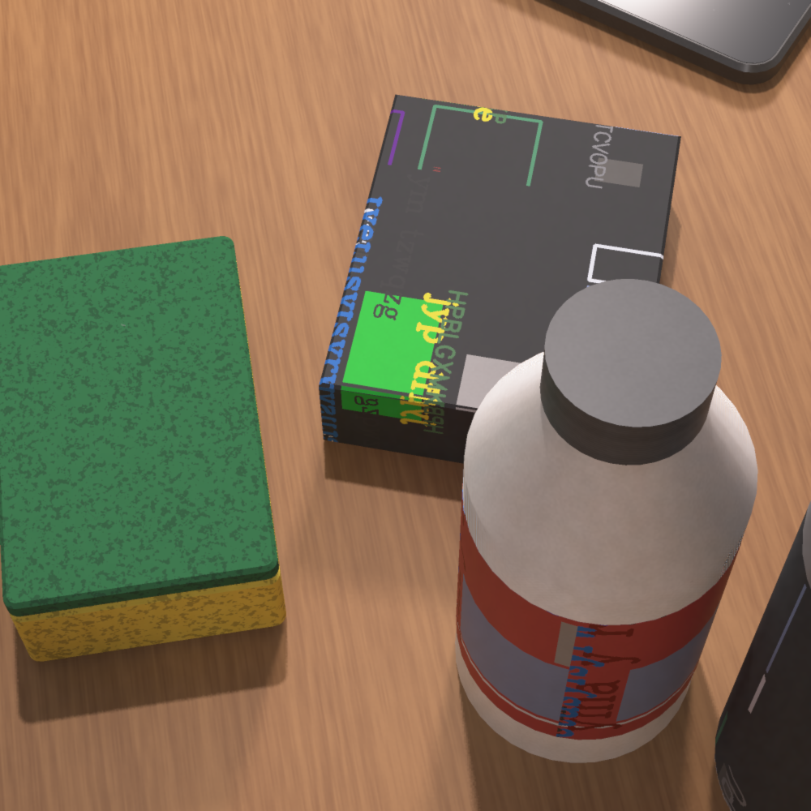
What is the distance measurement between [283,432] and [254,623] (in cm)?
5.5

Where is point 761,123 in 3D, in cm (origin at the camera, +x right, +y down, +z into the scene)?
(10.0, -7.9, 48.4)

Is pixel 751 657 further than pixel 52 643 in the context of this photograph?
No

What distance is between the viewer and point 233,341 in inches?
16.07

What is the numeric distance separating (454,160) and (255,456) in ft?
0.333

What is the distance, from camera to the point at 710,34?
19.29 inches

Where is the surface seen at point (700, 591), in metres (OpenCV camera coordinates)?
(0.055, 0.035, 0.322)

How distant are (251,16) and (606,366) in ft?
0.829

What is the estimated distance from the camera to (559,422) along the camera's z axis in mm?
296

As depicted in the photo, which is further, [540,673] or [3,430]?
[3,430]

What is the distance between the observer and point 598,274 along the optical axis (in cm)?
42.4

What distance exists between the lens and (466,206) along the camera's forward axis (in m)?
0.435

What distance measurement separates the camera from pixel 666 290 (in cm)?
29.9

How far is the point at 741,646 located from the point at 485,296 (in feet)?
0.339

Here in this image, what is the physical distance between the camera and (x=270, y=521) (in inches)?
15.11

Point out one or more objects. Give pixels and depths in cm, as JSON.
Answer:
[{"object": "box", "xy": [480, 260], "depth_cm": 42.6}, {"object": "bottle", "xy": [599, 525], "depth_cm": 30.5}]

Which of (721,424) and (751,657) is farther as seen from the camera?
(751,657)

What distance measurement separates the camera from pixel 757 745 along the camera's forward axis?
1.133 ft
